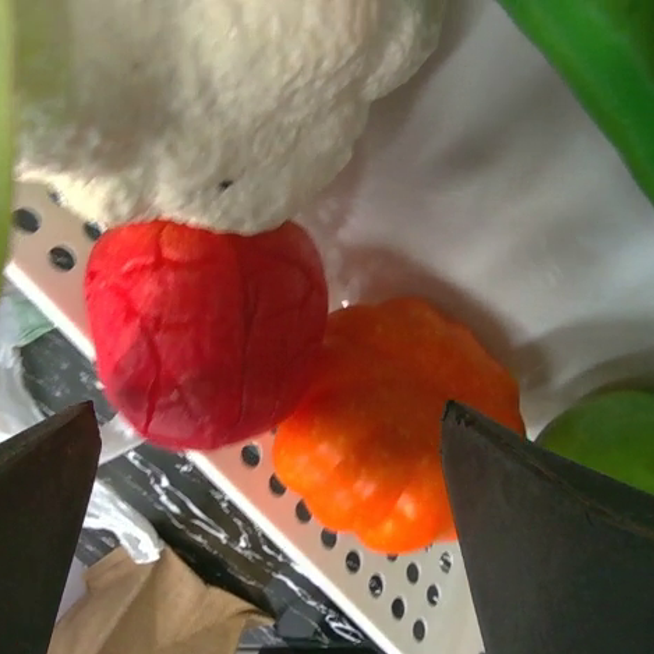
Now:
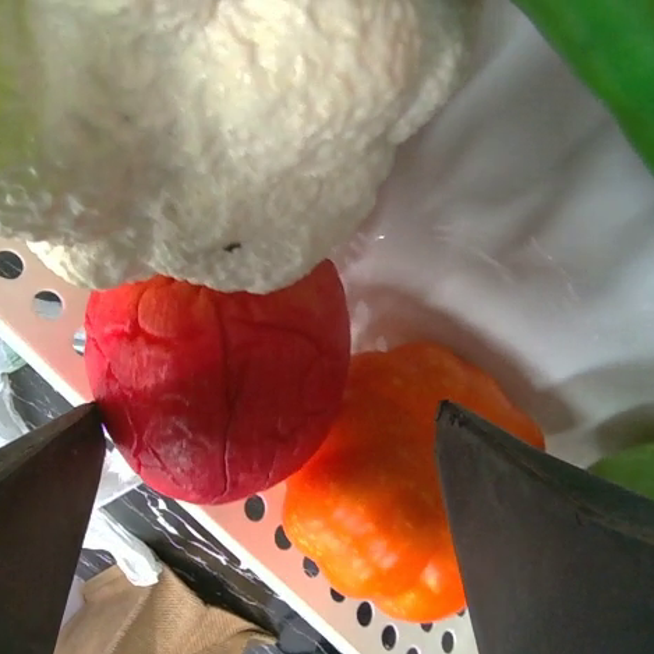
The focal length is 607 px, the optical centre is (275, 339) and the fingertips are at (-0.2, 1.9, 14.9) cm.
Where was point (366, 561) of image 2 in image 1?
[347, 491]
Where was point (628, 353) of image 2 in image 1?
[594, 309]
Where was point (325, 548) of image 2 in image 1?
[311, 482]
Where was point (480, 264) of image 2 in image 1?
[456, 225]
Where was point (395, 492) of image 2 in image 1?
[374, 427]
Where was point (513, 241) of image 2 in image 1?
[486, 203]
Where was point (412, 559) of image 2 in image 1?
[388, 488]
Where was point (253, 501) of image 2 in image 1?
[248, 448]
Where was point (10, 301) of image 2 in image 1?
[32, 257]
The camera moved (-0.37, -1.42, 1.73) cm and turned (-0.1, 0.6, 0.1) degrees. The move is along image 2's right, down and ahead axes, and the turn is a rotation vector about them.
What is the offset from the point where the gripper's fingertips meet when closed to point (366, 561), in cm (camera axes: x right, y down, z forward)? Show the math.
In image 1: (347, 491)
Lens distortion: small
Without the rotation = (347, 491) rotated by (0.1, -0.6, -0.1) degrees = (341, 490)
Disparity in y = 490 - 561 = -71 px
Pixels from centre = 490 - 339 = 151 px
Depth = (focal length × move down - pixels from centre × move ahead) / disparity = (607 × (-1.42) - 151 × 1.73) / (-71) = (-861.94 - 261.23) / (-71) = -1123.17 / (-71) = 15.8 cm
Right of the camera = (x - centre x) × depth / focal length = (366 - 275) × 15.8 / 607 = 2.4 cm
Down from the camera = (y - centre y) × depth / focal length = (561 - 339) × 15.8 / 607 = 5.8 cm
From the fingertips = (right, down, depth) - fingertips = (2.4, 5.8, 15.8) - (-0.2, 1.9, 14.9) = (2.6, 3.9, 0.9) cm
Between the fingers? no
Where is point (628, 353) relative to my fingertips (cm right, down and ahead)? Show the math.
In image 1: (594, 309)
Lens distortion: small
Without the rotation = (594, 309) rotated by (0.1, -0.6, -0.1) degrees = (586, 308)
Disparity in y = 308 - 353 = -45 px
Pixels from centre = 308 - 339 = -31 px
Depth = (focal length × move down - pixels from centre × move ahead) / disparity = (607 × (-1.42) - (-31) × 1.73) / (-45) = (-861.94 - (-53.63)) / (-45) = -808.31 / (-45) = 18.0 cm
Right of the camera = (x - centre x) × depth / focal length = (628 - 275) × 18.0 / 607 = 10.5 cm
Down from the camera = (y - centre y) × depth / focal length = (353 - 339) × 18.0 / 607 = 0.4 cm
From the fingertips = (right, down, depth) - fingertips = (10.5, 0.4, 18.0) - (-0.2, 1.9, 14.9) = (10.7, -1.5, 3.1) cm
Between the fingers? no
